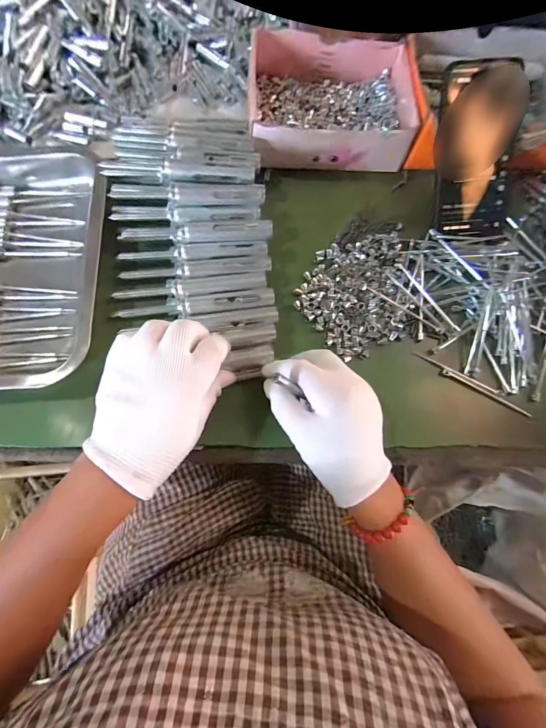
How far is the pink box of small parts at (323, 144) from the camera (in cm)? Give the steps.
Edges: (247, 100), (416, 101)
True size ≈ 19.2 cm
Size in pixels = √((416 - 247)² + (101 - 100)²) = 169 px
Focal length ≈ 330 px
Distance from the camera = focal length · true size / size in pixels = 330 · 19.2 / 169 = 37.5 cm
